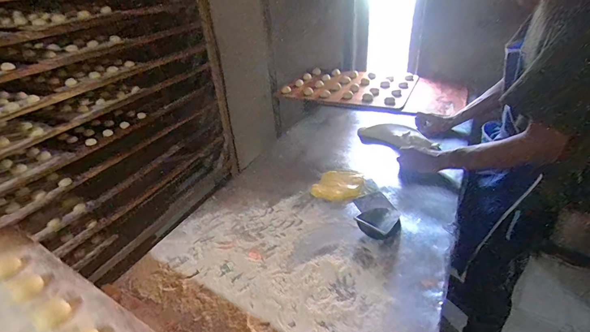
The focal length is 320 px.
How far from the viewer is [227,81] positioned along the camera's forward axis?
2.214 m

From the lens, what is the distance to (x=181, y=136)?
6.605ft

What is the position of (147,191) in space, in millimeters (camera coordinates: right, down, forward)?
(-860, 148, 1863)

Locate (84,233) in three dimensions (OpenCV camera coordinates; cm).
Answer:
(-102.1, 32.6, 155.4)

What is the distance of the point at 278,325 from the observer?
1.944 feet

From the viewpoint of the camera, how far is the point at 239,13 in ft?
6.273

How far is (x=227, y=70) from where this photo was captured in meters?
2.153

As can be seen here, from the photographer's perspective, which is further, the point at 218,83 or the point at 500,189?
the point at 218,83

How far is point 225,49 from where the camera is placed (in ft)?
6.857

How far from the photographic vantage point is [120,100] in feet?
5.359

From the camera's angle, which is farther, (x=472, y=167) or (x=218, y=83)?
(x=218, y=83)

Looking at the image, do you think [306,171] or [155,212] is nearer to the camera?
[306,171]

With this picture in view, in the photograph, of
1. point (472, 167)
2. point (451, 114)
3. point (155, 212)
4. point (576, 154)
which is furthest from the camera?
point (155, 212)

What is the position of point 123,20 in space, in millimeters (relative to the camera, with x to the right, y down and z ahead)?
(-833, -707, 1556)

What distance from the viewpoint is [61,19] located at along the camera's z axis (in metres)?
1.395

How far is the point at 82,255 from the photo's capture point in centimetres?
155.4

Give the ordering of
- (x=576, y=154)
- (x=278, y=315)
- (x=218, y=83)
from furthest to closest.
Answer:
(x=218, y=83) > (x=576, y=154) > (x=278, y=315)

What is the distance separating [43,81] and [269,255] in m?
1.444

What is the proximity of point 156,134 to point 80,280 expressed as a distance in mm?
1449

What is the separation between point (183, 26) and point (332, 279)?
1663mm

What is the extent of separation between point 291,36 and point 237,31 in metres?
0.393

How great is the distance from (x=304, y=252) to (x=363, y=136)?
576 millimetres

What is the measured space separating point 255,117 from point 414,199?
5.311 feet
